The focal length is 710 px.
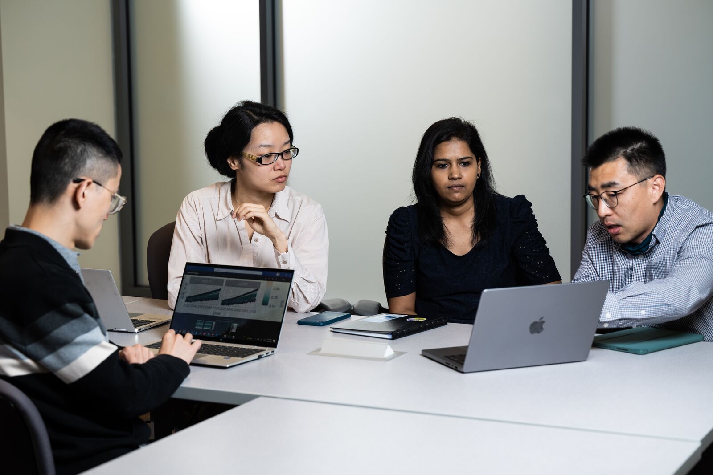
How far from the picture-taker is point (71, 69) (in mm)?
5172

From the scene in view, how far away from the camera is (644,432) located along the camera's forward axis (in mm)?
1298

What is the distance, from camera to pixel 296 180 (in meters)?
4.62

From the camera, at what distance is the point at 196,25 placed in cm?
482

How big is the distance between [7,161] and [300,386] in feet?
14.1

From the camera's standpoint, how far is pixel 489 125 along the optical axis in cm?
396

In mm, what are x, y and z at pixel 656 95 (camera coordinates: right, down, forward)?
(1495, -706, 3529)

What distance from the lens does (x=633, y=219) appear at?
6.77 ft

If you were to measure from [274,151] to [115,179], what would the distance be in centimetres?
112

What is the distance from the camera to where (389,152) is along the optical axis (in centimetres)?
429

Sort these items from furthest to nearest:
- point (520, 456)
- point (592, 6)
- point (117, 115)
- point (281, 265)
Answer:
1. point (117, 115)
2. point (592, 6)
3. point (281, 265)
4. point (520, 456)

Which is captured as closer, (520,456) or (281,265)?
(520,456)

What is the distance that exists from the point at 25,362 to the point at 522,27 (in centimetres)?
320

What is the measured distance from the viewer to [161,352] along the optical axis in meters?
1.74

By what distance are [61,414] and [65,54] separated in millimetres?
4380

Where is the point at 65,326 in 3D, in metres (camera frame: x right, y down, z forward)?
(-0.56, 0.17, 1.36)

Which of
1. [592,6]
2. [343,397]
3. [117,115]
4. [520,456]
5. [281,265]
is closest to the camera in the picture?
[520,456]

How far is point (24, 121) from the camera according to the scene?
514 cm

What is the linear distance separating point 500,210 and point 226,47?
8.75ft

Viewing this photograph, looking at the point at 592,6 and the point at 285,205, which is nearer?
the point at 285,205

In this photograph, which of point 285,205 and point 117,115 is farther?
point 117,115

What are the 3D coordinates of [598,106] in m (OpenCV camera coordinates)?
(1.26, -0.69, 3.70)

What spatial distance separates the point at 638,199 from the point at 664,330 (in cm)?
39
